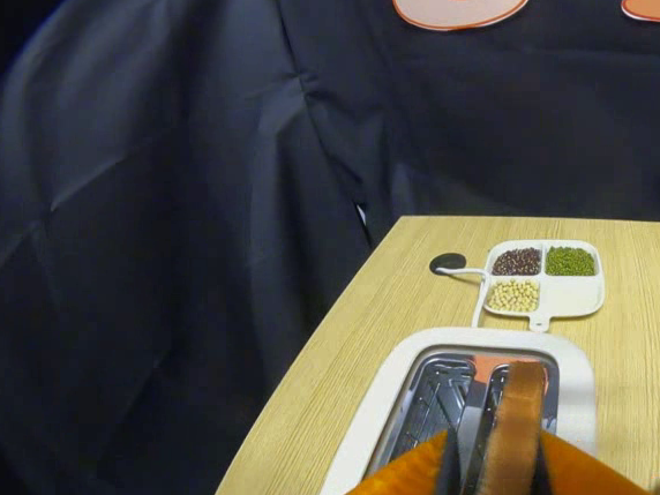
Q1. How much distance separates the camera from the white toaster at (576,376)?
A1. approximately 0.144 m

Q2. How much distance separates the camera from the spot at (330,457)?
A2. approximately 0.328 m

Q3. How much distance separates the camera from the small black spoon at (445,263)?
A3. approximately 0.524 m

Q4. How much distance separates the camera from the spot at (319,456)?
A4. approximately 0.335 m

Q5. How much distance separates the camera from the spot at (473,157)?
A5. approximately 0.713 m

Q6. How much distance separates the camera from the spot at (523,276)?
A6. approximately 0.424 m

